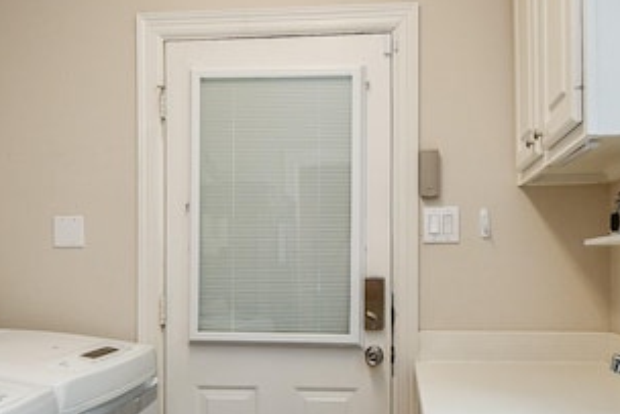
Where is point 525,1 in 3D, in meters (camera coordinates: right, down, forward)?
(0.66, -0.62, 1.70)

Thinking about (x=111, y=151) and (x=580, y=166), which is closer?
(x=580, y=166)

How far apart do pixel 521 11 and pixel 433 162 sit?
538mm

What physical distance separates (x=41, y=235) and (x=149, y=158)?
51cm

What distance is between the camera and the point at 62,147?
2.20 metres

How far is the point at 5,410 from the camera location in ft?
3.71

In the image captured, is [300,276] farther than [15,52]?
No

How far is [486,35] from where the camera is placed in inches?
77.0

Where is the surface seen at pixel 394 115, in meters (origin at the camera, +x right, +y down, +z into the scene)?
(0.31, -0.31, 1.96)

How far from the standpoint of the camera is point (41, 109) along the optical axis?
2.24 metres

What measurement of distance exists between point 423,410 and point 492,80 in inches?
48.0

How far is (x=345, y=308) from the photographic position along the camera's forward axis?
6.23 feet

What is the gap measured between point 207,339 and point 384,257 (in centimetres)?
70

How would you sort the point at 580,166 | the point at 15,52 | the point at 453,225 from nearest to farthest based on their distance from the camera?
the point at 580,166 < the point at 453,225 < the point at 15,52

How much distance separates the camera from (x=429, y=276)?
73.9 inches

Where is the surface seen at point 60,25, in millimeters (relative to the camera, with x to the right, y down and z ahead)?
(-913, -655, 2274)

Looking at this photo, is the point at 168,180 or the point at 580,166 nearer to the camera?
the point at 580,166

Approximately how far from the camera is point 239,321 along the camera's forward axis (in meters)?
1.96

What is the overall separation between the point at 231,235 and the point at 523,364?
1117 millimetres

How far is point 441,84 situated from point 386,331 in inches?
35.0

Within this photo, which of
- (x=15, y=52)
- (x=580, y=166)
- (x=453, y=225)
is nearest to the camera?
(x=580, y=166)

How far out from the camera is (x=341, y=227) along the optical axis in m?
1.94

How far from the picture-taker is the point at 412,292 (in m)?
1.87
